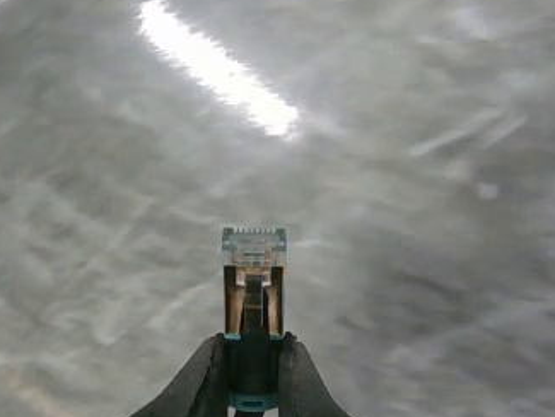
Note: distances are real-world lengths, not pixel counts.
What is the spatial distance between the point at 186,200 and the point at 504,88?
0.312 ft

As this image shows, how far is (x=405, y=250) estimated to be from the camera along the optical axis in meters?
0.191

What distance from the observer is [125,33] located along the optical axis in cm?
19.5

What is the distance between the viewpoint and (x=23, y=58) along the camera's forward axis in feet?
0.676

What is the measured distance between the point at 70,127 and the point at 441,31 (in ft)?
0.368

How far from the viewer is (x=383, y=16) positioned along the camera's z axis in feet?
0.574

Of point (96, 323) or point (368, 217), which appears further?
point (96, 323)

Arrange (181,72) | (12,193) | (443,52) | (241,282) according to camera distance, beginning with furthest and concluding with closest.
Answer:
(12,193) > (181,72) > (443,52) > (241,282)

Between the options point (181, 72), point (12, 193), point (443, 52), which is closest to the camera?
point (443, 52)

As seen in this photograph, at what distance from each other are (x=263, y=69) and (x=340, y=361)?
91 mm

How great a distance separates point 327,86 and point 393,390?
3.73 inches

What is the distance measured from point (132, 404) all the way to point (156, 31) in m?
0.128

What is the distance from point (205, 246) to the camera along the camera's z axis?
8.20 inches

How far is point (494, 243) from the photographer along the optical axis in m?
0.184

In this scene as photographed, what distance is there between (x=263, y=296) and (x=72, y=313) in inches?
4.89

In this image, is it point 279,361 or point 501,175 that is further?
point 501,175

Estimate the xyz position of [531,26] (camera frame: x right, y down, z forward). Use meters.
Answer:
(0.062, -0.044, 0.166)

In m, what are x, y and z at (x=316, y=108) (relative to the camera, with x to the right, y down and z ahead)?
(0.011, -0.027, 0.186)

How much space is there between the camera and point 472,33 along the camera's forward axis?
0.170 metres

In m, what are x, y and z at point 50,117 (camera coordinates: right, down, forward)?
(-0.070, -0.028, 0.209)

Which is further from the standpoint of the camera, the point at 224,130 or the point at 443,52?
the point at 224,130

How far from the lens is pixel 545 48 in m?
0.167

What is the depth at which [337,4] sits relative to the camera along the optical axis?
0.177m
